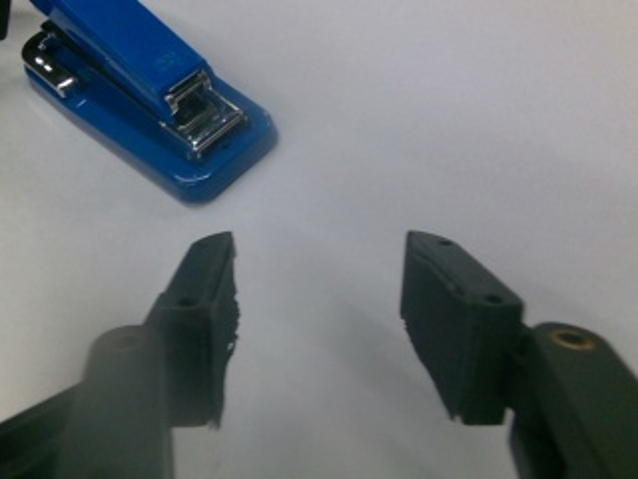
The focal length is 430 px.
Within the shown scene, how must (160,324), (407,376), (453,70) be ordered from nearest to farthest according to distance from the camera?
1. (160,324)
2. (407,376)
3. (453,70)

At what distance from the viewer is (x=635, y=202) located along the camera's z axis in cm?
15.8

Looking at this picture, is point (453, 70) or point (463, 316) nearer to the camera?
point (463, 316)

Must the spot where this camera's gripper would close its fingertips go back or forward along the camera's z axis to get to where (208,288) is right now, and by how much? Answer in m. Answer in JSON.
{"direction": "back", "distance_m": 0.037}

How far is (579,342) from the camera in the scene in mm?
71

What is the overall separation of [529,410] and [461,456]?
0.057m

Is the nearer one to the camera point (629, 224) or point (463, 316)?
point (463, 316)

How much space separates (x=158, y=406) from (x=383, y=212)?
0.384 feet

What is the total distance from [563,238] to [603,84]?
0.081 meters

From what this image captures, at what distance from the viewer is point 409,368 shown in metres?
0.129

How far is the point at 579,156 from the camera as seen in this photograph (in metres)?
0.169

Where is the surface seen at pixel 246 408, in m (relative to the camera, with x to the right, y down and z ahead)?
(-0.021, 0.049, 0.124)

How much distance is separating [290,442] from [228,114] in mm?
114

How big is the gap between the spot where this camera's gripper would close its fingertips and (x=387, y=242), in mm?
46

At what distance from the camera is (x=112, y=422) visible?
5.0 centimetres

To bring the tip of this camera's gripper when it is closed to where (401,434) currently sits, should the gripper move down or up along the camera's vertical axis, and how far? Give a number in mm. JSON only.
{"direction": "down", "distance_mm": 47}

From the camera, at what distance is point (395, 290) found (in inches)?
5.60

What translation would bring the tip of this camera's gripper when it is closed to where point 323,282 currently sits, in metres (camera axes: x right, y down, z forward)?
(0.003, 0.008, 0.031)

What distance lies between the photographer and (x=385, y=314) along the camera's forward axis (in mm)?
138

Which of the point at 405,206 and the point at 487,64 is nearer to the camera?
the point at 405,206

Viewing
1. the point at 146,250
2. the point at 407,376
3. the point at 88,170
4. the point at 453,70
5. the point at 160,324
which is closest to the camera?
the point at 160,324

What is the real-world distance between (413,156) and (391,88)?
0.040 meters

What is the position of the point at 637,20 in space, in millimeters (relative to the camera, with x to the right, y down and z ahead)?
(143, -99, 208)

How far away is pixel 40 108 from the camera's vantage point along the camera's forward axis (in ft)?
0.633

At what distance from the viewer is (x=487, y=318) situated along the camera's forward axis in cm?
7.4

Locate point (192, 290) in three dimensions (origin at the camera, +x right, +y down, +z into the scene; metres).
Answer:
(-0.022, 0.009, 0.075)

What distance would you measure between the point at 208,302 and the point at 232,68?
0.162 metres
